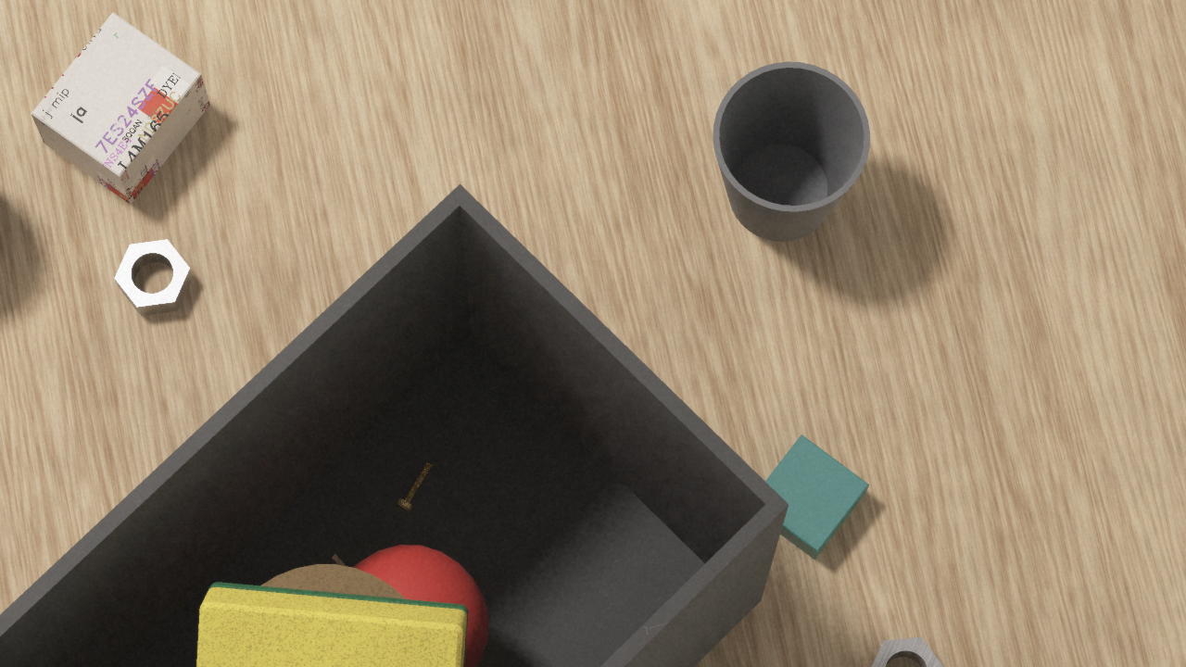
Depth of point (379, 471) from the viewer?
Roughly 177 cm.

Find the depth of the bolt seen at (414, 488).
Roughly 176 cm.

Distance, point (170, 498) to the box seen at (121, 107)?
Roughly 27 cm.

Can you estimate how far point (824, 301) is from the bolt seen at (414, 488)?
Roughly 22 cm.

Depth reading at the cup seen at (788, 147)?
Roughly 181 cm.

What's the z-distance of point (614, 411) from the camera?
Roughly 165 cm.

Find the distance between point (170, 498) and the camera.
Roughly 157 cm.

